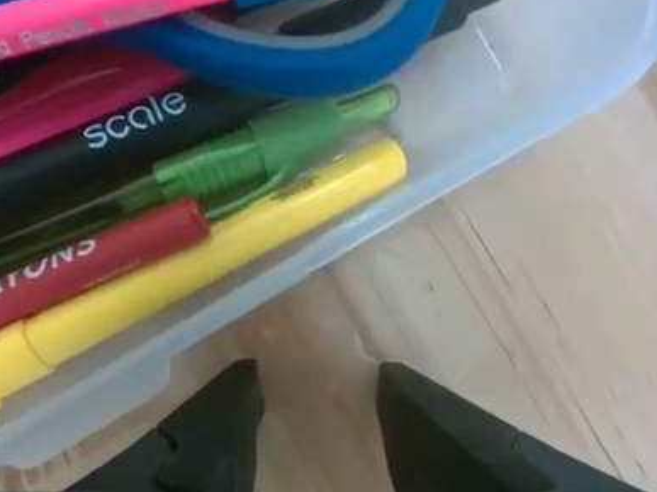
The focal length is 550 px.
Is the pink pencil seen at column 104, row 4 right of the gripper or left of it?
left
My fingers need to get to the red crayon seen at column 131, row 246. Left or right, up or down, forward or back, by how much each? Round it.
3 centimetres left / 3 centimetres up / 1 centimetre back
